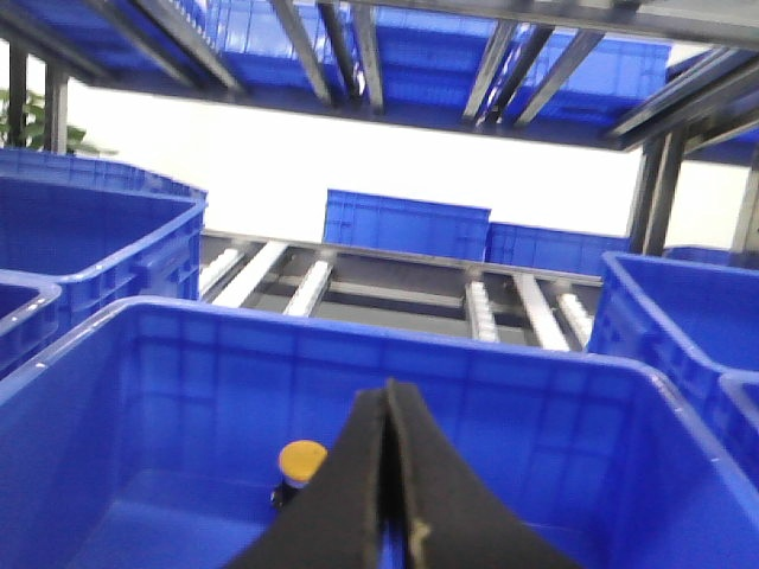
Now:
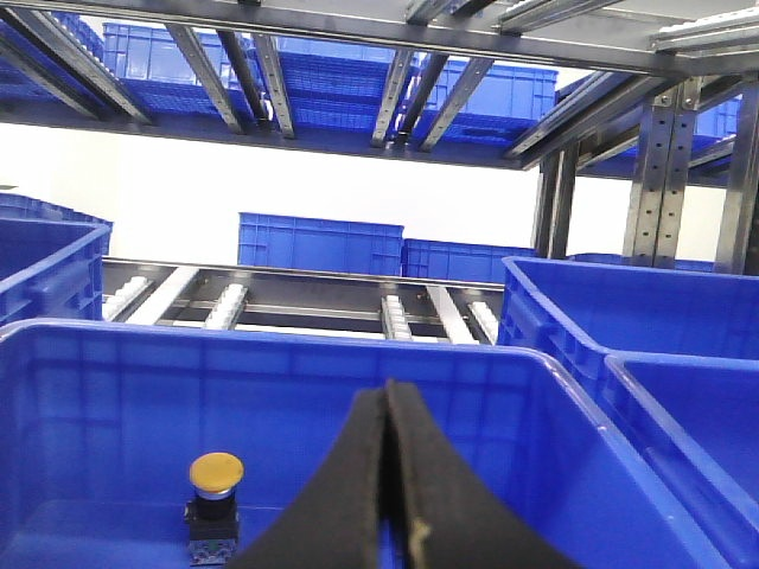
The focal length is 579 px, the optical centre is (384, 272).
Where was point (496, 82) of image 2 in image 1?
[602, 57]
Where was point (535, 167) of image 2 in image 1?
[637, 149]
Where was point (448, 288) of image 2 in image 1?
[537, 279]
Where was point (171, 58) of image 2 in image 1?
[269, 31]
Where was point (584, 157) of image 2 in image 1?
[693, 140]
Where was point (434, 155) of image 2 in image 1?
[527, 134]
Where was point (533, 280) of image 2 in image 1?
[637, 281]
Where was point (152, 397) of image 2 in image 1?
[245, 380]
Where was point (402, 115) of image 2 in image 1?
[497, 91]
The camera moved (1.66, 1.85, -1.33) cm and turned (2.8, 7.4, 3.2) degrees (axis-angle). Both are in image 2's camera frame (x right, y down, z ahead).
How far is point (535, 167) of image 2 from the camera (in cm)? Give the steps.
Match in image 1: (637, 149)
Lens distortion: small
With the camera's turn undone = (637, 149) rotated by (-2.8, -7.4, -3.2) degrees = (544, 172)
Shift in x = 544 - 535 = 9 px, too small to triangulate
Estimated depth ≈ 160.3 cm
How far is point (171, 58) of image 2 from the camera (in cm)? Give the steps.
Match in image 1: (269, 31)
Lens distortion: small
With the camera's turn undone = (269, 31) rotated by (-2.8, -7.4, -3.2) degrees = (179, 65)
Shift in x = 179 - 171 = 8 px, too small to triangulate
Estimated depth ≈ 120.9 cm
